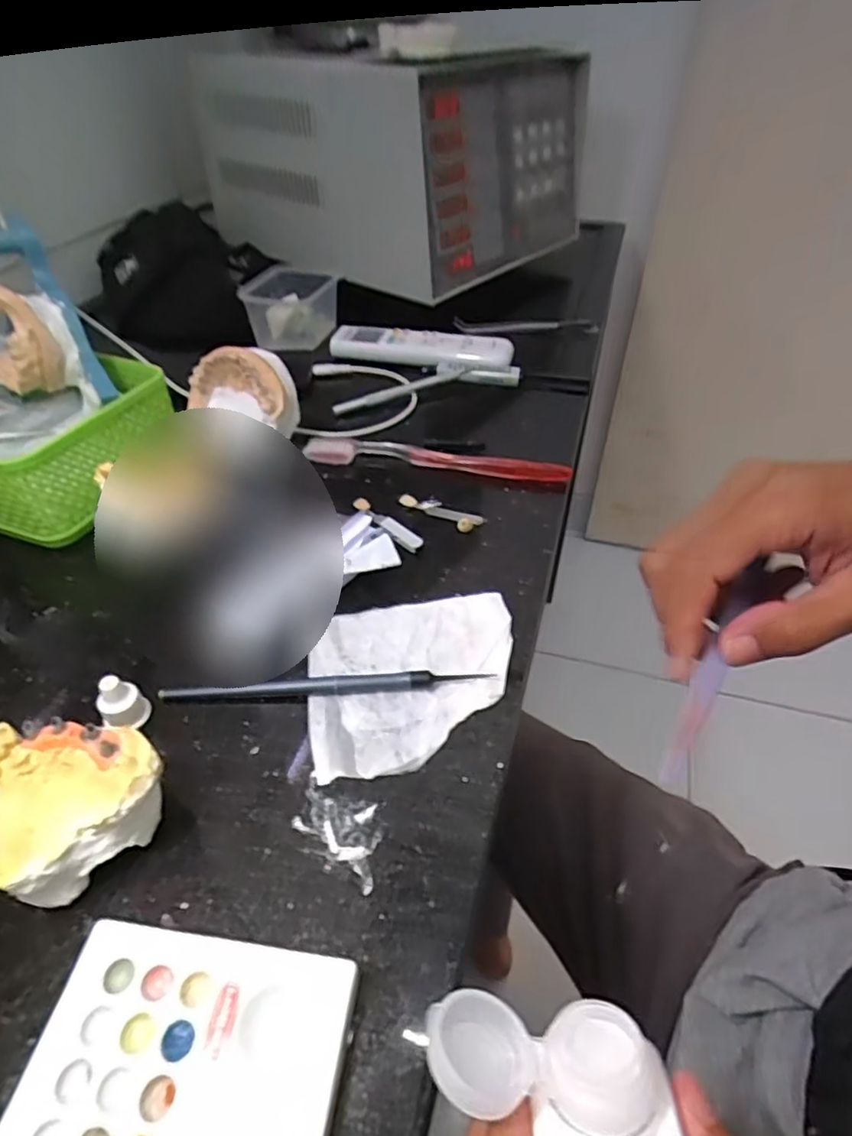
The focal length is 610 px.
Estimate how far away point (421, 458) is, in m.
0.427
